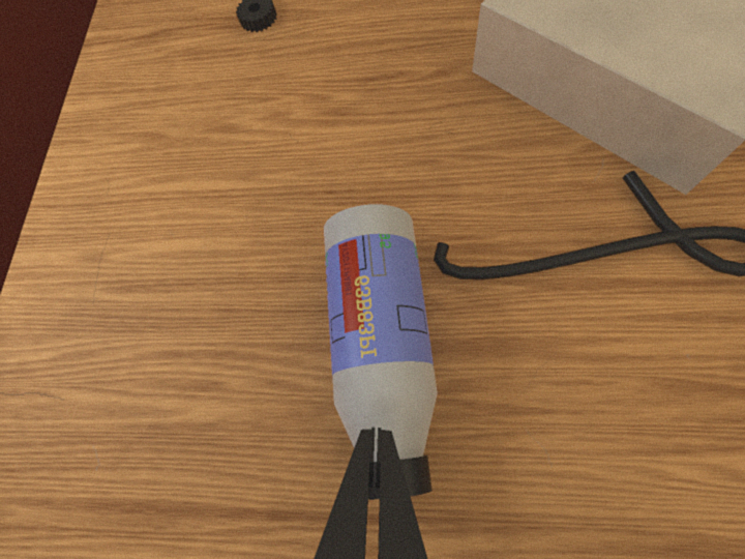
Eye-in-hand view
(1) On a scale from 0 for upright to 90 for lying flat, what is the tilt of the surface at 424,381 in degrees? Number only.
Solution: 37
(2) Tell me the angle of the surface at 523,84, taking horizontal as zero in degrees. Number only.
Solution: 90
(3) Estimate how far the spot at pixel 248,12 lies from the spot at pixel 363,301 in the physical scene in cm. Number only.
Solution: 24.6
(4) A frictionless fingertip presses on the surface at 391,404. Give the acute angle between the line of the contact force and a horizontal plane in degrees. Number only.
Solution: 66
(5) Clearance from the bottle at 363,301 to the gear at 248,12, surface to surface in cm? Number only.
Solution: 18.4
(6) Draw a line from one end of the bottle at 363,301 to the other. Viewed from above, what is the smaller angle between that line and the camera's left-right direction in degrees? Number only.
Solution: 85
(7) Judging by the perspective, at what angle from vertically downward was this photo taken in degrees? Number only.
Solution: 21
